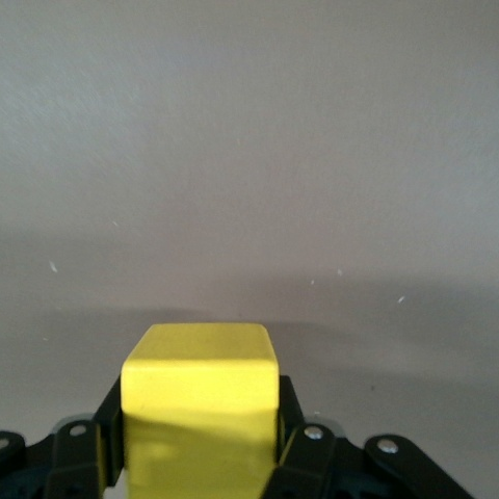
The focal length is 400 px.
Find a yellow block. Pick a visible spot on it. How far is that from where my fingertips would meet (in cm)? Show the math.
Where the fingertips would meet: pixel (207, 397), depth ≈ 16.4 cm
Yellow block: pixel (198, 382), depth ≈ 13.0 cm
Forward = object depth - fingertip depth = 13.0 - 16.4 = -3.4 cm
Right of the fingertips ≈ -0.1 cm
Down from the fingertips ≈ -1.7 cm
Distance = sqrt(forward^2 + right^2 + down^2) = sqrt((-3.4)^2 + (-0.1)^2 + (-1.7)^2) = 3.8 cm
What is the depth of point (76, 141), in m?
0.215
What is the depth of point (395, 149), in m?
0.207
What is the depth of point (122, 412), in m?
0.134
